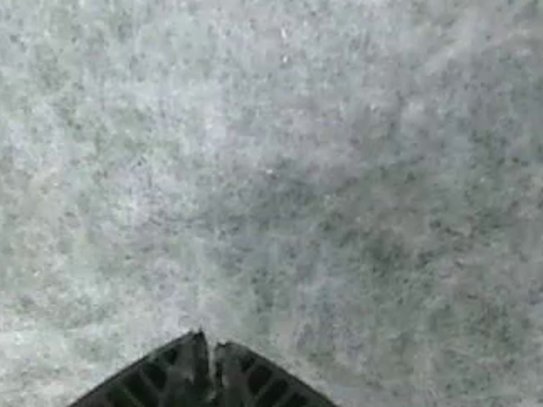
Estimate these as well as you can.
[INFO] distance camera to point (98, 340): 14cm.
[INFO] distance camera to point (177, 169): 14cm.
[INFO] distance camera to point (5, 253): 14cm.
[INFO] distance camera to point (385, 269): 14cm.
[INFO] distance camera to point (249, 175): 14cm.
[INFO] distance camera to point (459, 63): 13cm.
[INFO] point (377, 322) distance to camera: 14cm.
